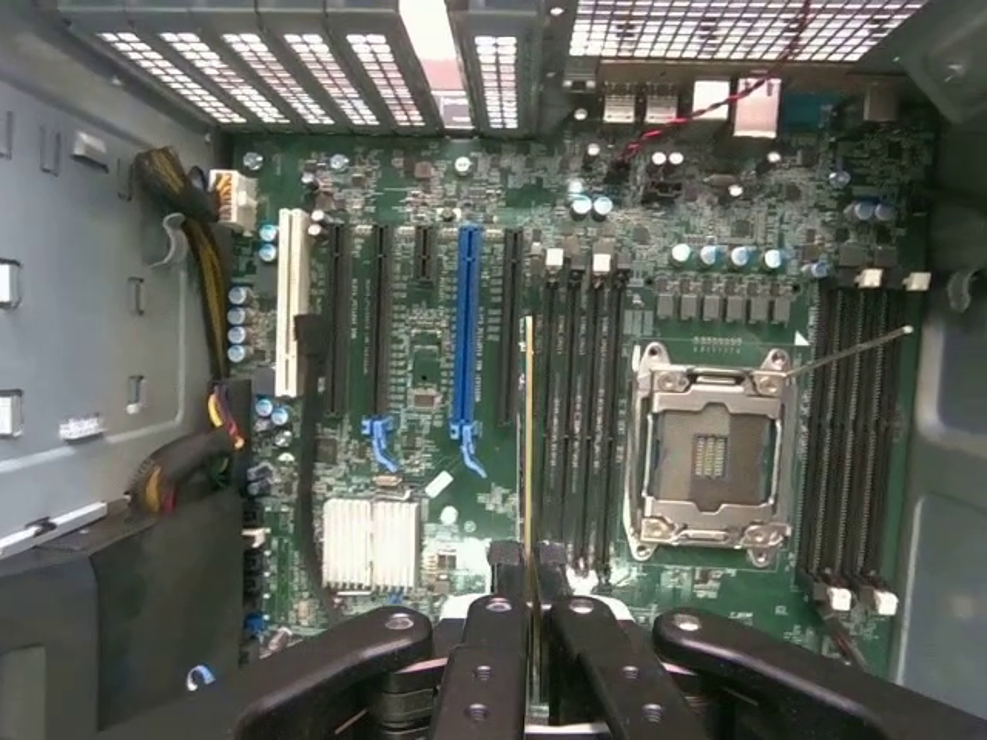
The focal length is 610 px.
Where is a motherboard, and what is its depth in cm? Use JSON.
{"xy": [577, 316], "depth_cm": 28.1}
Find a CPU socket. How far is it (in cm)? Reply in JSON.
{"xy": [711, 430], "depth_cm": 28.1}
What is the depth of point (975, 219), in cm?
24.7
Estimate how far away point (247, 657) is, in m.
0.293
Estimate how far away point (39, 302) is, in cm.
18.7
